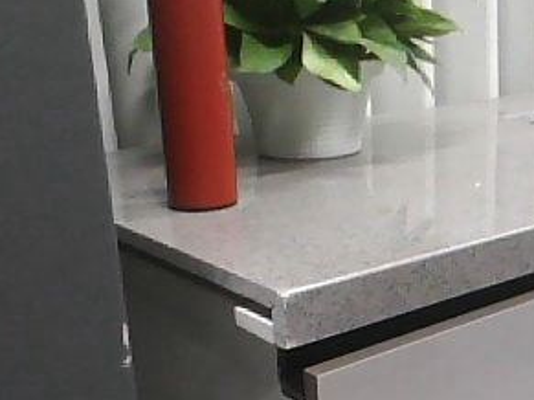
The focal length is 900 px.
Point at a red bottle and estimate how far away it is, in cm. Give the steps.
Position in the image: (186, 6)
Opposite edges: (156, 82), (227, 75)
Size in the image = sqrt((227 - 156)^2 + (82 - 75)^2) = 71 px
True size ≈ 6.3 cm
Depth = focal length * true size / size in the image = 900 * 6.3 / 71 = 79.9 cm
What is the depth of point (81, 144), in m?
0.472
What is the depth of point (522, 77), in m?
1.579
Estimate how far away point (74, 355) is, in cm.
49.4
